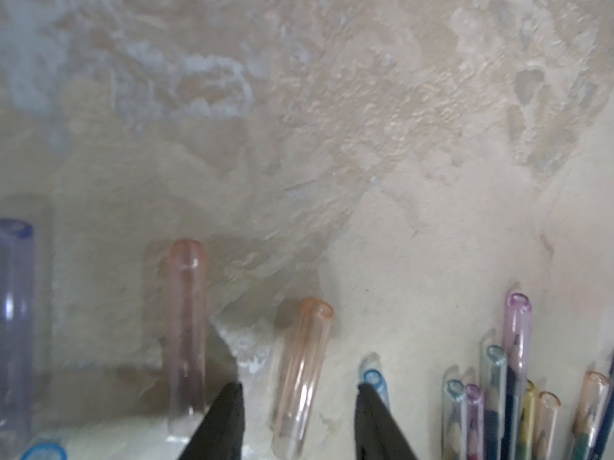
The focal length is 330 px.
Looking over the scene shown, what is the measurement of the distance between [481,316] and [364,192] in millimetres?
82

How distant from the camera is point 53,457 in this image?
0.269 ft

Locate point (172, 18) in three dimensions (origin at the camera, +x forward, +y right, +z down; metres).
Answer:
(0.069, -0.029, -0.043)

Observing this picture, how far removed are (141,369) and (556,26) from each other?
0.170 m

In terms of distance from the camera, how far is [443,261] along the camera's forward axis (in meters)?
0.125

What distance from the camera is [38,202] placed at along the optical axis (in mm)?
68

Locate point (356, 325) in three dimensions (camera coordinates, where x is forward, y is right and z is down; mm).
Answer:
(113, 16, 30)

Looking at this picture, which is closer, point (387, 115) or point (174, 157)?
point (174, 157)

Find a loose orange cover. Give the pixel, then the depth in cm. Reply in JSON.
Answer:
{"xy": [306, 362], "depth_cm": 10.8}

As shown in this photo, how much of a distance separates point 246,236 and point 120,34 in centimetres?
5.0

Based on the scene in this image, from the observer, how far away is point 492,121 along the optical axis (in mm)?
117

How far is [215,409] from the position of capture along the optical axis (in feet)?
0.276

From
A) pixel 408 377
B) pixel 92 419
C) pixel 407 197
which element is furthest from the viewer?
pixel 408 377

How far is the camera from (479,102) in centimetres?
11.2

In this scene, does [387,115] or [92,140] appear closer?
[92,140]

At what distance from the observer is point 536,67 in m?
0.119

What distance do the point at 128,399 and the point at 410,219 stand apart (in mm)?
95

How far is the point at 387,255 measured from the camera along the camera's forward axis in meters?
0.112
